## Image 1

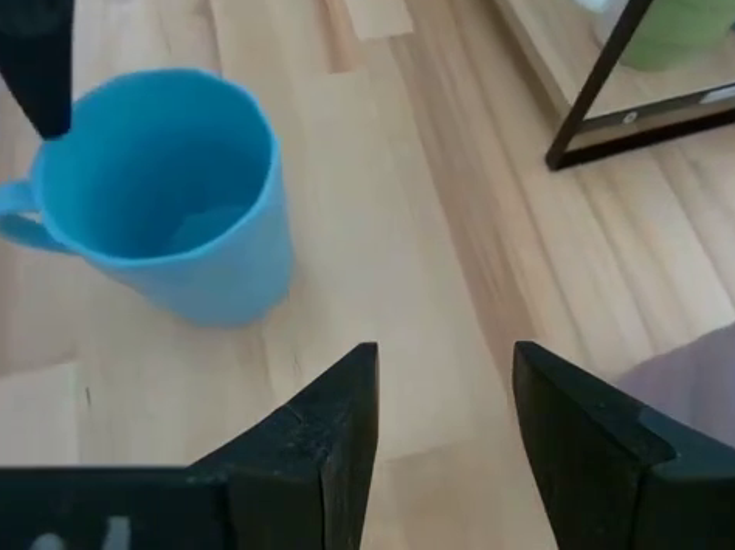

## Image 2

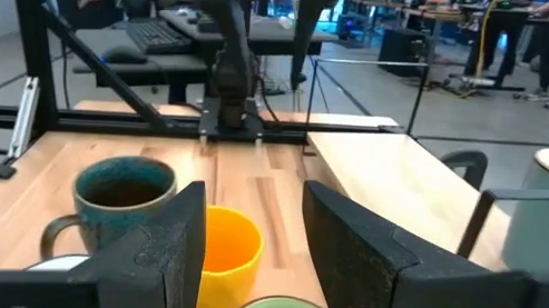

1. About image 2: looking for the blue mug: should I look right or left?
left
